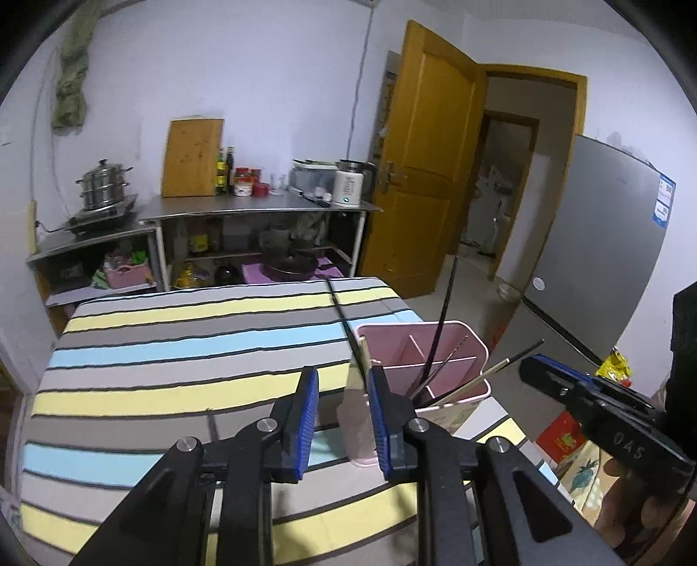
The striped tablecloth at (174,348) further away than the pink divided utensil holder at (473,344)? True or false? True.
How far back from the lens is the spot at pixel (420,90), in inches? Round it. ~44 in.
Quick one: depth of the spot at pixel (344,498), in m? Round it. ~0.23 m.
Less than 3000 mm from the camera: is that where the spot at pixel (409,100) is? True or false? True.
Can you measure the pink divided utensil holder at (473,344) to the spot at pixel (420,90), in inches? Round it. ~61 in.
